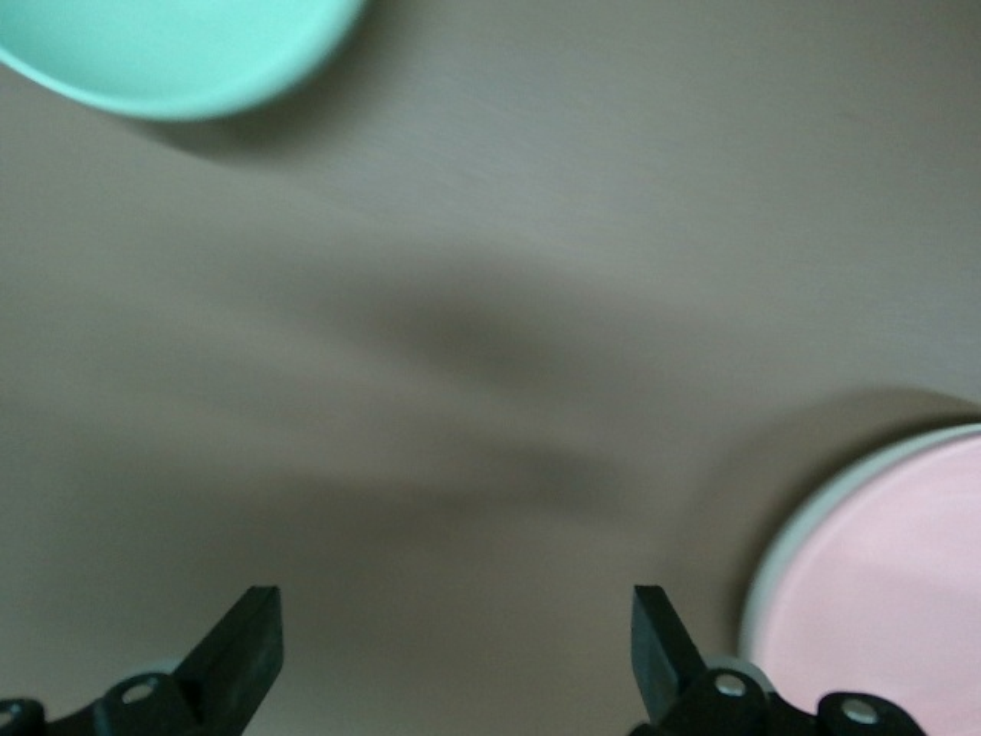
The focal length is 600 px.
The distance separating the light blue plate @ (158, 60) from the fingertips is 0.202 m.
